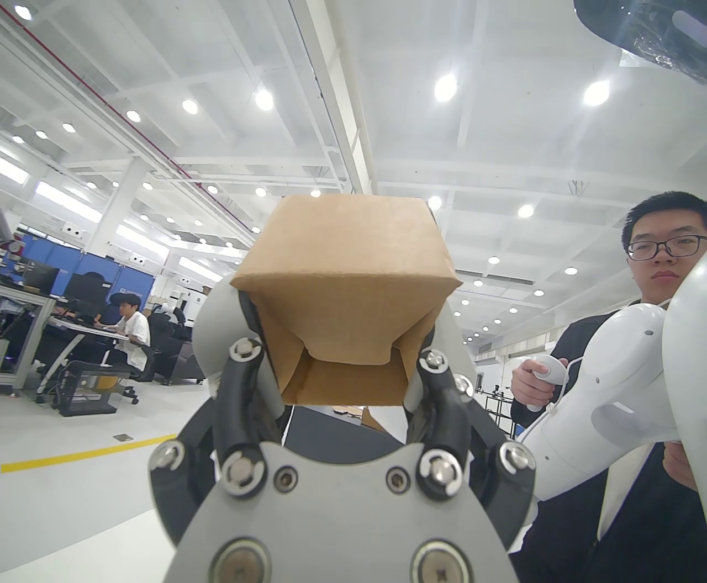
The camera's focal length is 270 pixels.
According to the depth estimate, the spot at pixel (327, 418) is 1070mm from the camera.
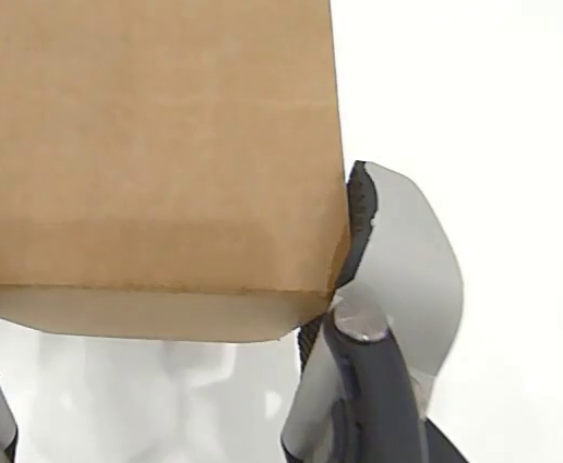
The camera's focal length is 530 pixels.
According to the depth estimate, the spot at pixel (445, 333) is 91mm from the camera.
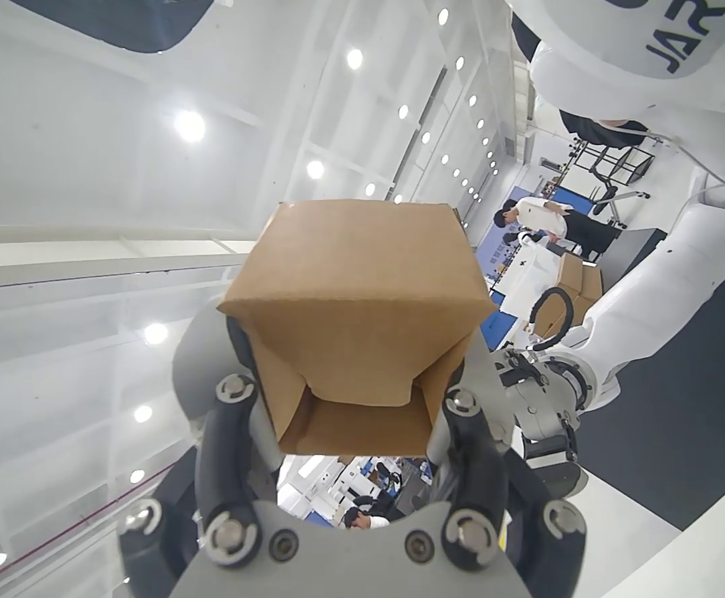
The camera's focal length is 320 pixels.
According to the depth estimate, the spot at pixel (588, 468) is 992mm from the camera.
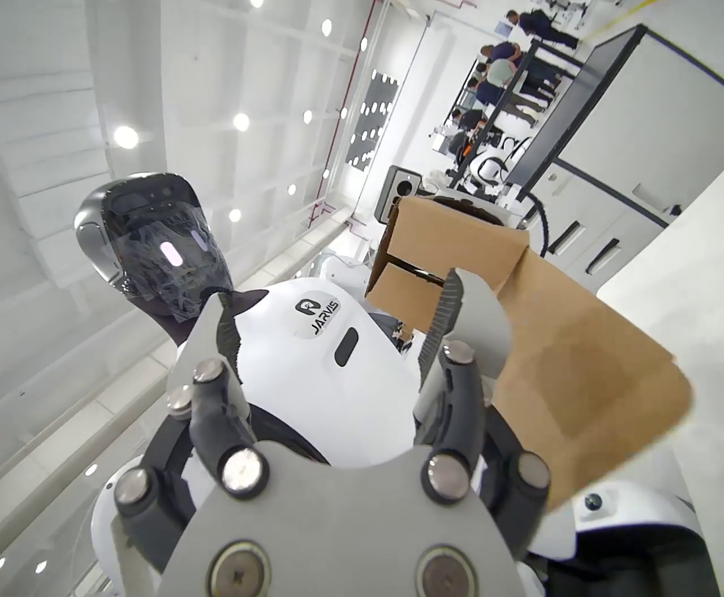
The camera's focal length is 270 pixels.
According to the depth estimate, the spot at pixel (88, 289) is 3454mm from the camera.
